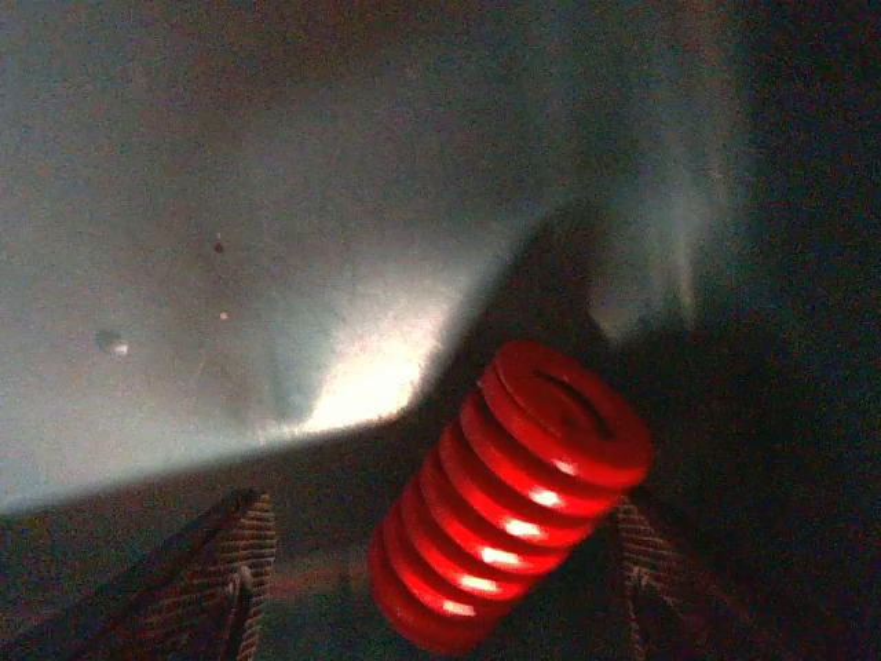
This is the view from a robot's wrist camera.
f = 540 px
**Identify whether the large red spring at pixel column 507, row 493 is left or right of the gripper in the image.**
Right.

